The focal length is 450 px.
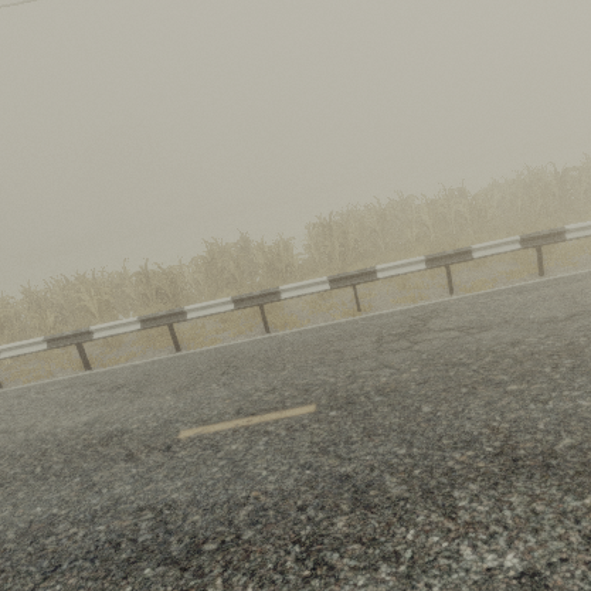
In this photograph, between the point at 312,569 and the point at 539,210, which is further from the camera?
the point at 539,210

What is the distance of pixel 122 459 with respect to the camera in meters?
5.73

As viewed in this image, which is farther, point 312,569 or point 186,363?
point 186,363

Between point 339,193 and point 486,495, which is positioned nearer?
point 486,495

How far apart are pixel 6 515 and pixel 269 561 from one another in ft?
10.9

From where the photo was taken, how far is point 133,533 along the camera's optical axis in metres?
4.40

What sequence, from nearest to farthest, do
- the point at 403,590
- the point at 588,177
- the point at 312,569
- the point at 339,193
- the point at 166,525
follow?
the point at 403,590
the point at 312,569
the point at 166,525
the point at 588,177
the point at 339,193

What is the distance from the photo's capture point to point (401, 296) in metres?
10.3

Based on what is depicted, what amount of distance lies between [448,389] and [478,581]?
2549 millimetres

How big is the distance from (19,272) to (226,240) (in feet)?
91.3

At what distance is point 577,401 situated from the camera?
4.43 metres

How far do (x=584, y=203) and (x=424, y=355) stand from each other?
39.1ft

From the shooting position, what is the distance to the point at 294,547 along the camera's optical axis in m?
3.71

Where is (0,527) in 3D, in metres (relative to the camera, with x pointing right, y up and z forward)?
(-3.00, -2.40, 5.05)

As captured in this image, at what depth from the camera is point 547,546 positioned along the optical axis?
3065 mm

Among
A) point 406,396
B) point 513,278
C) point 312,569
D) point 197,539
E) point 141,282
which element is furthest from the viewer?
point 141,282

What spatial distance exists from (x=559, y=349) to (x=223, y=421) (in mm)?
4442

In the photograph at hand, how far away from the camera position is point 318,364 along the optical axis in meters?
7.03

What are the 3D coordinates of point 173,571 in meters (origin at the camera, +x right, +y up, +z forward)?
(-0.97, -2.25, 3.84)

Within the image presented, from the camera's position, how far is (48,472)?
5.91m

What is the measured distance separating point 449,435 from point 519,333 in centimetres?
262

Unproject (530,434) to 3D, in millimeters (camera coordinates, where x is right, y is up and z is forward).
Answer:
(2274, -1339, 4160)
